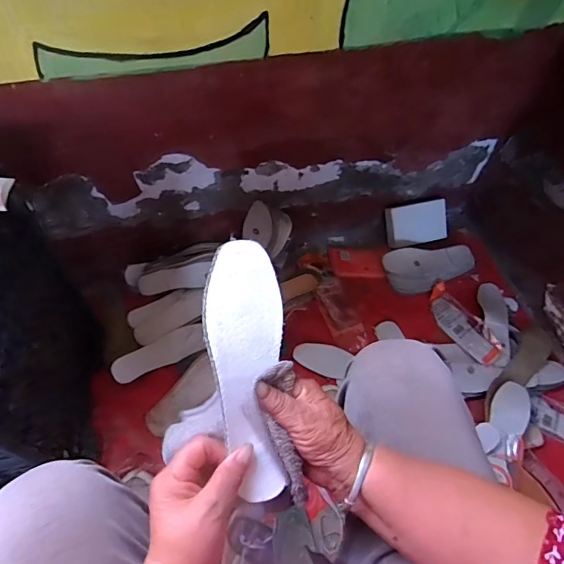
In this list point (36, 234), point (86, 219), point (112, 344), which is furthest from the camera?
point (112, 344)

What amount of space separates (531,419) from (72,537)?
87.1cm

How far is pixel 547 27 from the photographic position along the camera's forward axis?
84.7 cm

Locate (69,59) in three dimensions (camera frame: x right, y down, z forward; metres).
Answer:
(-0.295, -0.310, 0.600)

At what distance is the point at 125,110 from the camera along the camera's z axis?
0.69 m

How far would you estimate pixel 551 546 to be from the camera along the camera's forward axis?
32.2 cm

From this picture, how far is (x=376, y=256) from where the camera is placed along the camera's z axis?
3.704 feet

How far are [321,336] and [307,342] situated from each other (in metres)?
0.03

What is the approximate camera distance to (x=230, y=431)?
1.170 feet

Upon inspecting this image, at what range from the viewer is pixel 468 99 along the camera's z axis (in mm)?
904

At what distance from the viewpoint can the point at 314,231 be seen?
110.7 centimetres

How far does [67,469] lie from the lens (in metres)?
0.39

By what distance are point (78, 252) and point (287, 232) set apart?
45.0 centimetres

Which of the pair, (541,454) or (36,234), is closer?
(36,234)

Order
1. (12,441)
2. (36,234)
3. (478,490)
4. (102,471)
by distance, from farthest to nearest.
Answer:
(36,234) > (12,441) > (102,471) > (478,490)

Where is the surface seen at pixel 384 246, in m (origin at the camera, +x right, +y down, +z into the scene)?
(0.277, -0.097, 1.161)

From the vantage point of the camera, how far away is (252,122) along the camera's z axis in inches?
30.71

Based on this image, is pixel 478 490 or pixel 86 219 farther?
pixel 86 219

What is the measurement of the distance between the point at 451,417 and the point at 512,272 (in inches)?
31.25

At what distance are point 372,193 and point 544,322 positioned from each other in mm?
502

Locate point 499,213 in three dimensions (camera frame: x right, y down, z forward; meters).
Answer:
(0.548, -0.173, 1.089)

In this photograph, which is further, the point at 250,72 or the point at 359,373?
the point at 250,72

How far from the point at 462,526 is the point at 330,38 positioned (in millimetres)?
692
